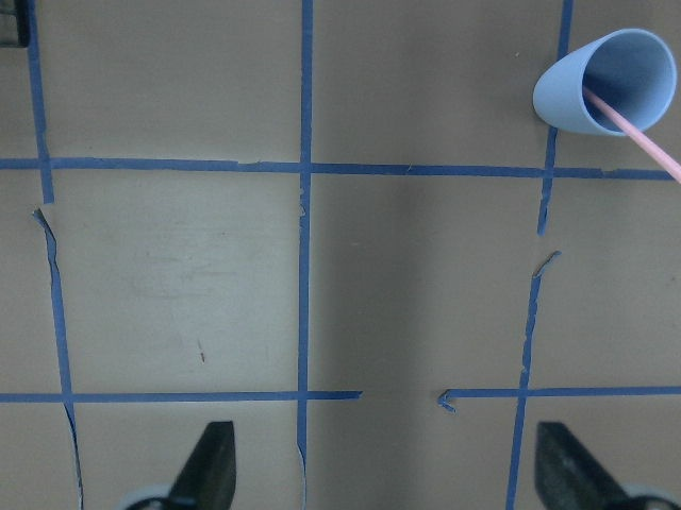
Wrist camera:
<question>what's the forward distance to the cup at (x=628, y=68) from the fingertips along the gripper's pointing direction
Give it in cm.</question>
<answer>approx. 27.9cm</answer>
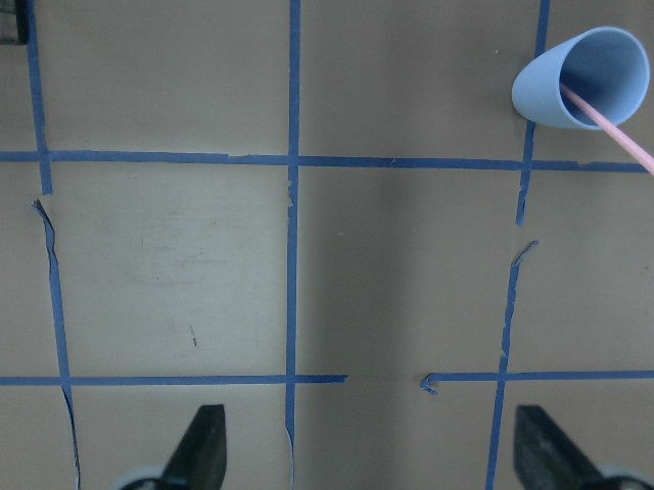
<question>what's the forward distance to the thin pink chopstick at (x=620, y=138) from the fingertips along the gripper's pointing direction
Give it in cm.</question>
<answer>approx. 21.6cm</answer>
